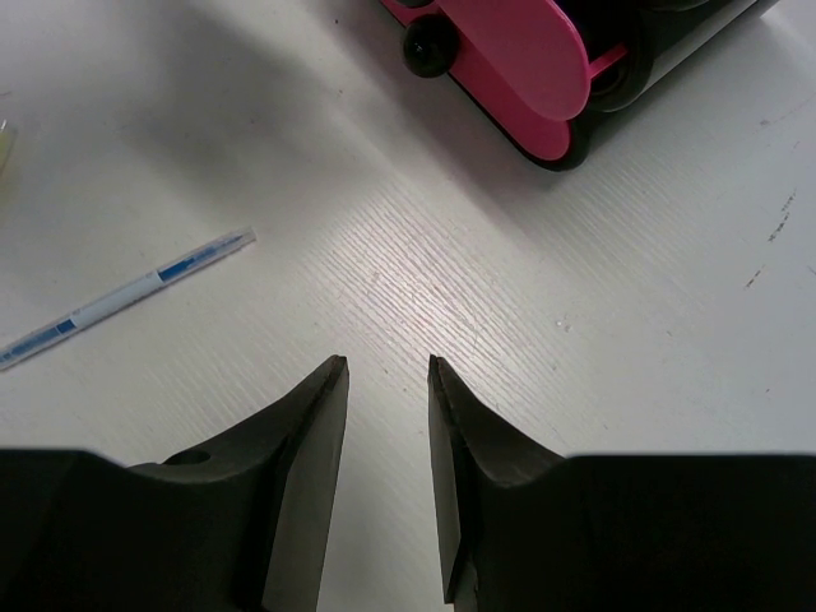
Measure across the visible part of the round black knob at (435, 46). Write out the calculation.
True span ≈ 2.8 cm
Opposite edges: (403, 46), (458, 46)
Span in the image = 458 − 403 = 55 px
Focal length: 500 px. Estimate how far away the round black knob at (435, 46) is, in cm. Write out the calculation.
Depth = focal length × true span / span in the image = 500 × 2.8 / 55 = 25.5 cm
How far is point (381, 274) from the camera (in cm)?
27.2
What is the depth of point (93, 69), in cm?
28.5
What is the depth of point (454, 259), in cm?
27.6
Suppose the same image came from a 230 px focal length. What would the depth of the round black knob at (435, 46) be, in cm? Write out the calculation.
Depth = focal length × true span / span in the image = 230 × 2.8 / 55 = 11.7 cm
